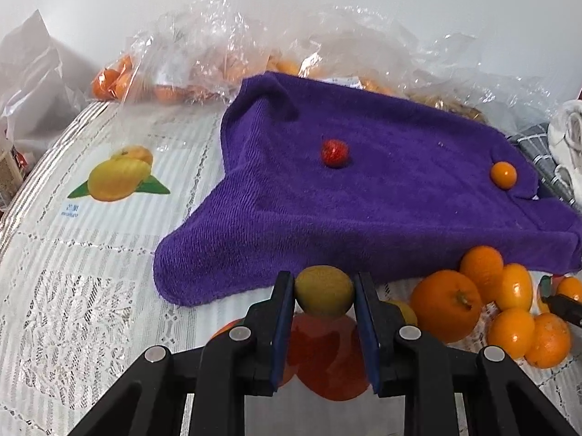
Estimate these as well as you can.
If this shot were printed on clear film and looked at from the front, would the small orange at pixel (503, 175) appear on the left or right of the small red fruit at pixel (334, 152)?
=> Right.
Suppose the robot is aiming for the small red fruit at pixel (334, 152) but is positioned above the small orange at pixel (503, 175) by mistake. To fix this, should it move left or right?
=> Left.
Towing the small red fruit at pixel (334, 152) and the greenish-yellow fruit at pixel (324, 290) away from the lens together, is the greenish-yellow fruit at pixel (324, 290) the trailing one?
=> Yes.
